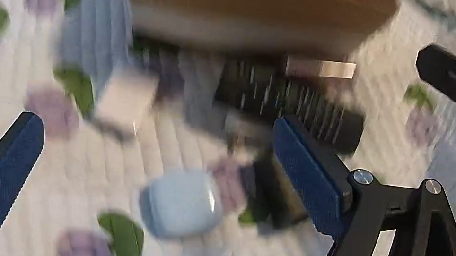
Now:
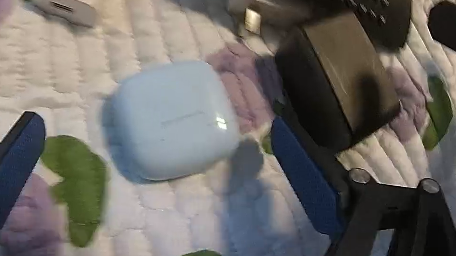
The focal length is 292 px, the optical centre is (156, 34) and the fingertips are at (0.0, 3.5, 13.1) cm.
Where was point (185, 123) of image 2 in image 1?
[191, 206]
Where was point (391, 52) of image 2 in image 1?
[346, 154]
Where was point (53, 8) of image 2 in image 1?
[107, 127]
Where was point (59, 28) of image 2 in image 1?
[111, 140]
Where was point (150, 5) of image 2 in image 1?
[172, 126]
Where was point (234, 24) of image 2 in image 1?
[228, 138]
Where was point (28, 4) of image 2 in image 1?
[88, 122]
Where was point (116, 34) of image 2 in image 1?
[149, 147]
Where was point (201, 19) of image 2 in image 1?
[205, 136]
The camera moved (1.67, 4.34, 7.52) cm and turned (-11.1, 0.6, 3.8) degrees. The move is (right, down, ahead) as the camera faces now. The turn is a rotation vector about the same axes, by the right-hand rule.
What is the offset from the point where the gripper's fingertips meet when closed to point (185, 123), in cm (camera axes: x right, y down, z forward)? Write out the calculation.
Match in image 1: (191, 206)
Lens distortion: too large to triangulate
Depth ≈ 10.8 cm
Right of the camera = (x − centre x) × depth / focal length = (185 − 156) × 10.8 / 292 = 1.1 cm
Down from the camera = (y − centre y) × depth / focal length = (123 − 34) × 10.8 / 292 = 3.3 cm
Offset = (right, down, depth) − fingertips = (1.1, 3.3, 10.8) − (0.0, 3.5, 13.1) = (1.1, -0.2, -2.3) cm
If I closed now, would that point be between the fingertips? yes
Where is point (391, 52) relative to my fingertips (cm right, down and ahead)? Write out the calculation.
Match in image 1: (346, 154)
Lens distortion: too large to triangulate
Depth ≈ 13.9 cm
Right of the camera ≈ 14.8 cm
Down from the camera ≈ 1.1 cm
Offset = (right, down, depth) − fingertips = (14.8, 1.1, 13.9) − (0.0, 3.5, 13.1) = (14.8, -2.4, 0.8) cm
If I closed now, would that point be between the fingertips? no
